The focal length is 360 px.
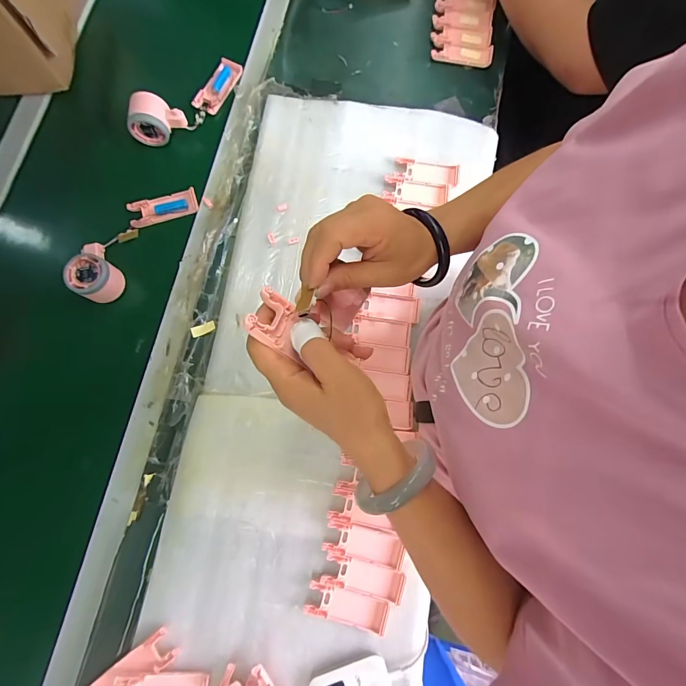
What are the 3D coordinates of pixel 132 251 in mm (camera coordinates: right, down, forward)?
(-326, -142, 562)

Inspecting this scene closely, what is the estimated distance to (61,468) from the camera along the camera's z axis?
616 mm

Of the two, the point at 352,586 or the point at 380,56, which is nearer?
the point at 352,586

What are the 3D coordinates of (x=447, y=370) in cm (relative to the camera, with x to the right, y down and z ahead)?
(8.4, 2.2, 29.2)

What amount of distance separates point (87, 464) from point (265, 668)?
44.7 cm

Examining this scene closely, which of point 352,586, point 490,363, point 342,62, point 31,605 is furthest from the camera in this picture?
point 342,62

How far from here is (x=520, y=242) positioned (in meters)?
0.243

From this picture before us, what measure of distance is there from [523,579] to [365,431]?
0.123m

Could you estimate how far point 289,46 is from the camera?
62.9 cm

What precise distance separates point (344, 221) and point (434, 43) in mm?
624

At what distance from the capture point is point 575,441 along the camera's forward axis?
0.187 m

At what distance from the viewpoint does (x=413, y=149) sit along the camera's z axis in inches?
23.38

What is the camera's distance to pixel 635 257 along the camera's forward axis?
0.640 feet

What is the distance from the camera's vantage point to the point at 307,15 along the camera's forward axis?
0.644 metres

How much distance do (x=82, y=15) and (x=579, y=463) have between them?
0.964m

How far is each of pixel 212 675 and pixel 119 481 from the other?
0.870ft

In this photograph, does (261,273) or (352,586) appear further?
(261,273)

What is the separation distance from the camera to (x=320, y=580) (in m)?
0.462

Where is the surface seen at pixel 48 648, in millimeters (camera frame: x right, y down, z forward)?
(-409, 424, 505)

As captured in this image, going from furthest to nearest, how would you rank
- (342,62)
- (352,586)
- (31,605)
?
(342,62)
(31,605)
(352,586)

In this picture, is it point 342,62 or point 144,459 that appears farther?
point 342,62

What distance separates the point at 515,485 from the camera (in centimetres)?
21.5
